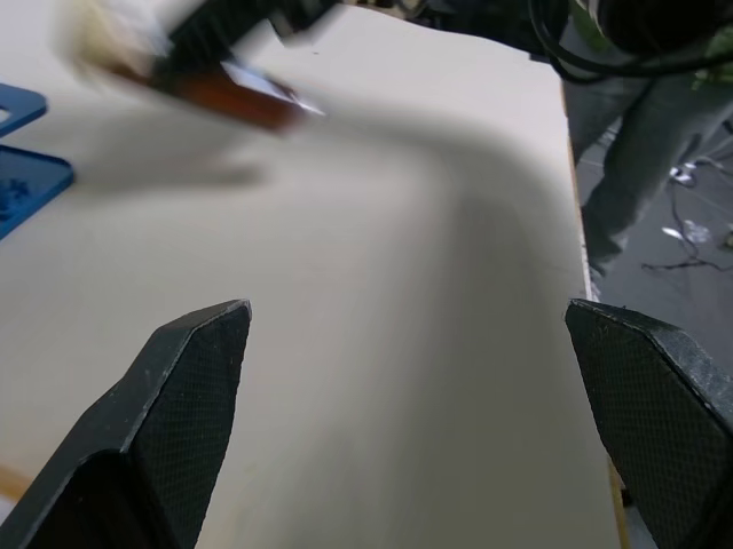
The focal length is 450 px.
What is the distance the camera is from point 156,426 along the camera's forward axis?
0.060 m

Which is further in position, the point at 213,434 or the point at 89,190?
the point at 89,190

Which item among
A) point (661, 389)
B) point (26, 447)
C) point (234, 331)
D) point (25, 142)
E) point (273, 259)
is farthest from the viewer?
point (25, 142)

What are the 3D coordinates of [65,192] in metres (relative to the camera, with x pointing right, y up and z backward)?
(-0.157, 0.046, -0.231)

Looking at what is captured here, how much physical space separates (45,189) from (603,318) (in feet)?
0.840

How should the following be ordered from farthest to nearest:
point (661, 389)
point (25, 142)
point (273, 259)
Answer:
1. point (25, 142)
2. point (273, 259)
3. point (661, 389)

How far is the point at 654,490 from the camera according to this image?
7.1cm

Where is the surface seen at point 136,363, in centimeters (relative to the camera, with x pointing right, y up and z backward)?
(-3.5, -1.3, -6.8)

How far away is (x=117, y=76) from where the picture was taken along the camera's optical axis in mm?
217

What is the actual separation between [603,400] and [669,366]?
2.2cm

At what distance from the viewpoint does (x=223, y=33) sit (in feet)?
0.698

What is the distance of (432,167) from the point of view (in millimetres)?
300

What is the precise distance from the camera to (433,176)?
11.48 inches

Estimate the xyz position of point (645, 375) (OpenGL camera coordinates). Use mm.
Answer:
(45, -16, -73)

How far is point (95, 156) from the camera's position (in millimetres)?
256

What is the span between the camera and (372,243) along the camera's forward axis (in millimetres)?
233

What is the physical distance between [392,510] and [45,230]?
19.9 centimetres

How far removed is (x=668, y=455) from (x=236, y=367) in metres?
0.077

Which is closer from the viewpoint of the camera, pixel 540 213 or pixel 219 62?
pixel 219 62

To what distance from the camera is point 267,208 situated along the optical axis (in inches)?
9.51

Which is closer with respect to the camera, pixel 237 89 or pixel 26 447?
pixel 26 447

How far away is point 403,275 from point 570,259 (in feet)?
0.331
